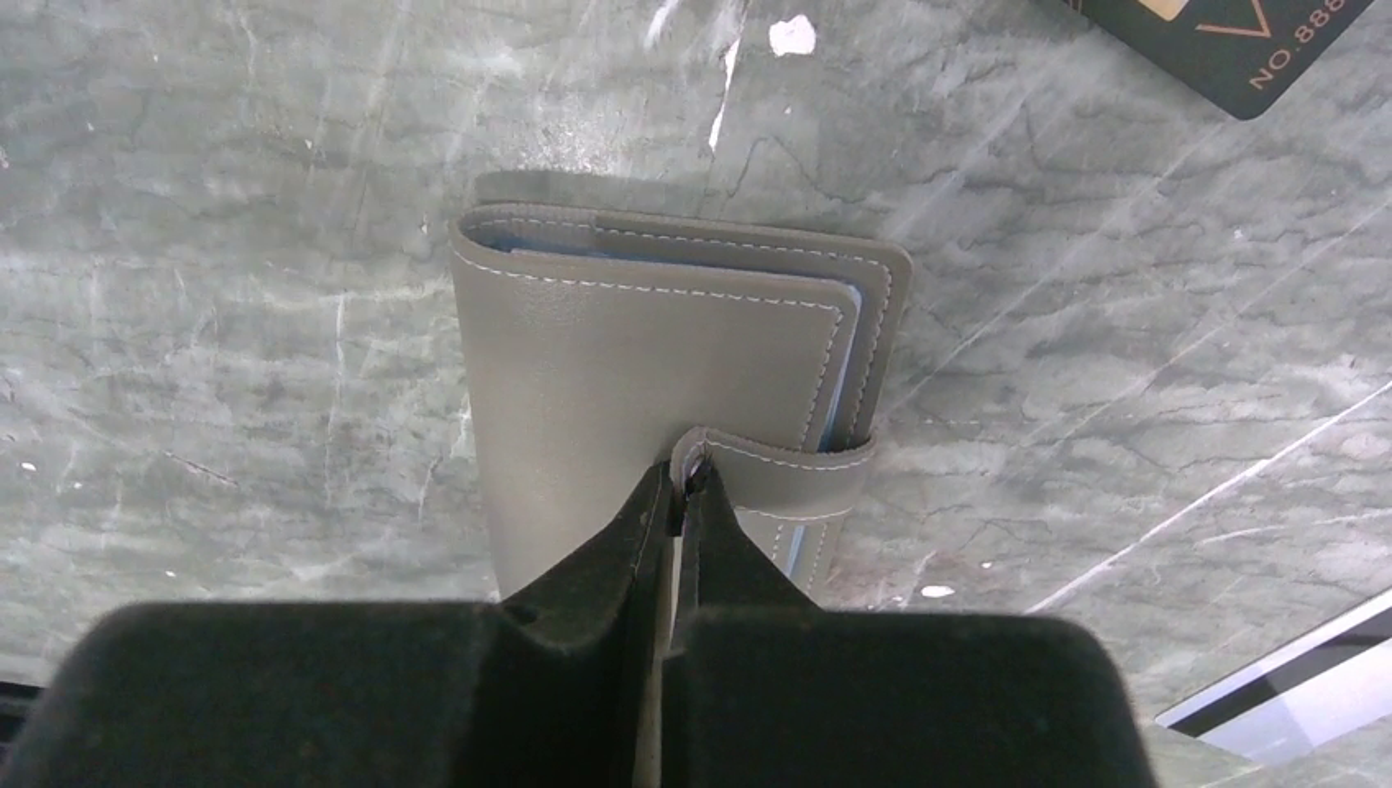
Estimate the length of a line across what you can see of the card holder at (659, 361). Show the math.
True size ≈ 8.3 cm
Edges: (468, 388), (880, 384)
Apparent size = √((880 - 468)² + (388 - 384)²) = 412 px
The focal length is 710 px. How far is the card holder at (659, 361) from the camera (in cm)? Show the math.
Distance = focal length · true size / apparent size = 710 · 8.3 / 412 = 14.3 cm
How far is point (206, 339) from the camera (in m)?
0.146
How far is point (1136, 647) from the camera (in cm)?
20.2
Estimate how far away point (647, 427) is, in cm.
14.7
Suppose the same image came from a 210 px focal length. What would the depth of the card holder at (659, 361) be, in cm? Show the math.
Distance = focal length · true size / apparent size = 210 · 8.3 / 412 = 4.2 cm
